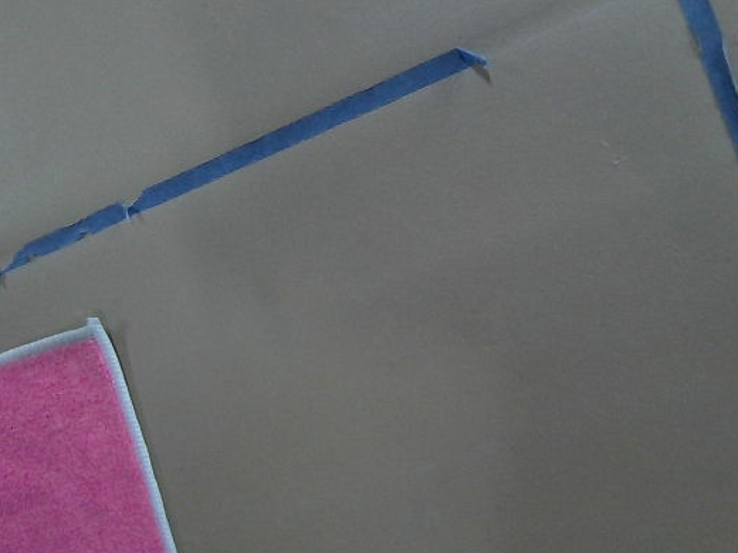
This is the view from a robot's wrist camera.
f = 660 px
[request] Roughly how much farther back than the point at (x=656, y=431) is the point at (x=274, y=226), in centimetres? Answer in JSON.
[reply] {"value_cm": 5.0}
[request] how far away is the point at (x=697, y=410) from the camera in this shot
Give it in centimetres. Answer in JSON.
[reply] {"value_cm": 25.2}
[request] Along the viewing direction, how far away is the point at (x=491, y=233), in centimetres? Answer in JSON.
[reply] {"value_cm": 27.4}
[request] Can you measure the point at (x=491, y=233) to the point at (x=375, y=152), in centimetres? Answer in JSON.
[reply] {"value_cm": 6.3}
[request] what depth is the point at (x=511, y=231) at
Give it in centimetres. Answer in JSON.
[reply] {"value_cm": 27.2}
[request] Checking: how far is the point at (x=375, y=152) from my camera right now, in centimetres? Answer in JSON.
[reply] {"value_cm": 28.9}
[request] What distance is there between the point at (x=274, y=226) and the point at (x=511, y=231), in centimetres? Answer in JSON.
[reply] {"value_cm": 11.0}
